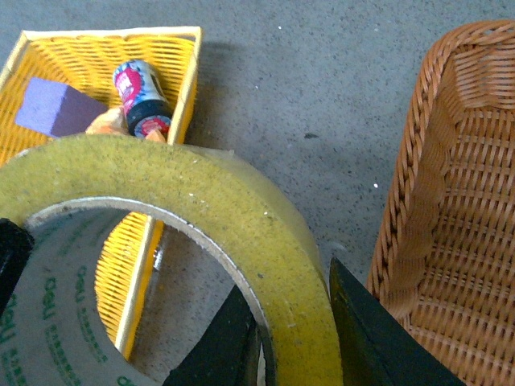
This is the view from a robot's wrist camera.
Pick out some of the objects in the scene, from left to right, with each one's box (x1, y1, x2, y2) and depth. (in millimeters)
- yellow plastic basket: [0, 27, 202, 166], 400 mm
- purple block: [15, 78, 108, 138], 345 mm
- small soda can: [113, 60, 172, 138], 320 mm
- orange object: [145, 129, 167, 143], 332 mm
- brown wicker basket: [367, 21, 515, 386], 239 mm

